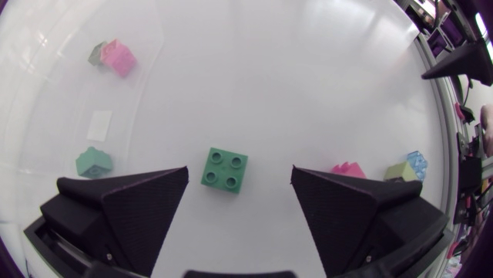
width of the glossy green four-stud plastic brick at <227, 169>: 3.1 centimeters.
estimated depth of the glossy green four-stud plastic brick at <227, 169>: 13.3 centimeters.
